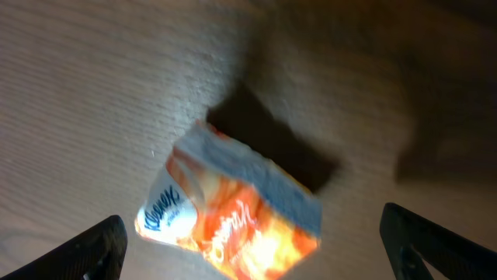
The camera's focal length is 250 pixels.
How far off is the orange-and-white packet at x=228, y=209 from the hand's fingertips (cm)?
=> About 1.0 centimetres.
